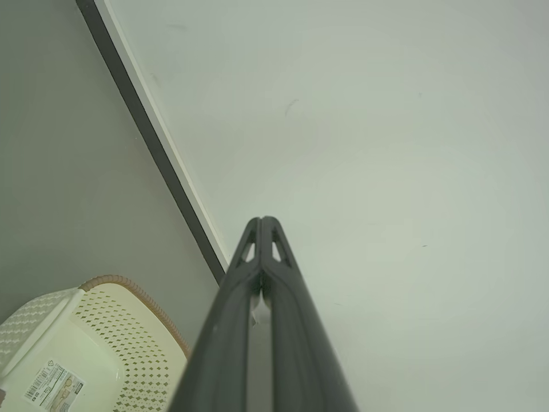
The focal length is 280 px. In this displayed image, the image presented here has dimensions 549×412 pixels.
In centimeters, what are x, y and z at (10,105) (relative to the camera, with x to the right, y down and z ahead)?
(-40.5, -15.7, 39.2)

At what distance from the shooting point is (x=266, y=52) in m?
0.54

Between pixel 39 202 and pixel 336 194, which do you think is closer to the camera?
pixel 39 202

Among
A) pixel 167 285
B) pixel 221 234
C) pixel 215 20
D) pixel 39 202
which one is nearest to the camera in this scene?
pixel 39 202

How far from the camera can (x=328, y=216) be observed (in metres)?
0.73

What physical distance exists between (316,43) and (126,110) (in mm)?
432

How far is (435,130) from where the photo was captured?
0.58 metres

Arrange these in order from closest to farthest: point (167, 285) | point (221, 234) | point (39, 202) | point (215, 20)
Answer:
point (39, 202) < point (215, 20) < point (167, 285) < point (221, 234)

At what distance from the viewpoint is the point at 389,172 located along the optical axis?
0.64 meters

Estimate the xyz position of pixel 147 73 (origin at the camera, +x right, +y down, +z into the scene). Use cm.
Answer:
(-26.8, -28.2, 58.0)

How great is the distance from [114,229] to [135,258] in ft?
0.26

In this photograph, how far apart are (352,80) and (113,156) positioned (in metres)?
0.51

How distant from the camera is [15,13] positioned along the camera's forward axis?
41.1 cm

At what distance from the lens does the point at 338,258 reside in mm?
798

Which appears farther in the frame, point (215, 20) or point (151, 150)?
point (151, 150)

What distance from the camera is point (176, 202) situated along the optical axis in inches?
29.41

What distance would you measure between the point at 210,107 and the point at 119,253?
14.32 inches

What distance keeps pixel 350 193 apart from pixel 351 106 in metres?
0.21

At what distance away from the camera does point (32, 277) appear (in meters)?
0.39

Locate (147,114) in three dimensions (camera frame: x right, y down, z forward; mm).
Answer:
(-290, -210, 627)

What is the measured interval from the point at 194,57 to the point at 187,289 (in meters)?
0.56

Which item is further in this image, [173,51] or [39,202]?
[173,51]

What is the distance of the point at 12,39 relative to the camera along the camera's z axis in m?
0.40
